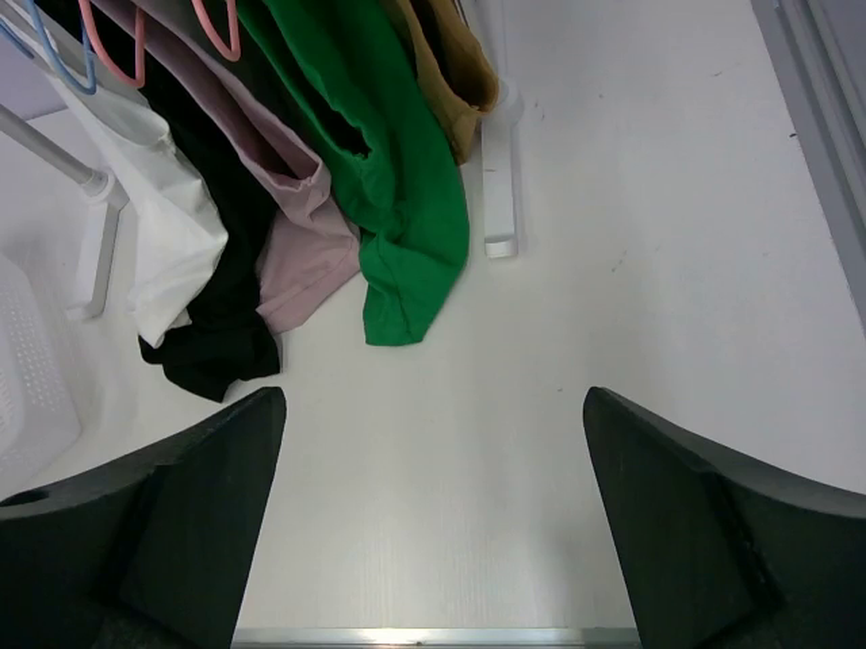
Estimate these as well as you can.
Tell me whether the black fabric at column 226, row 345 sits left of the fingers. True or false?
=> True.
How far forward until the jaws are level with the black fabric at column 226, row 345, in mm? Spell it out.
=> Two hundred fifty millimetres.
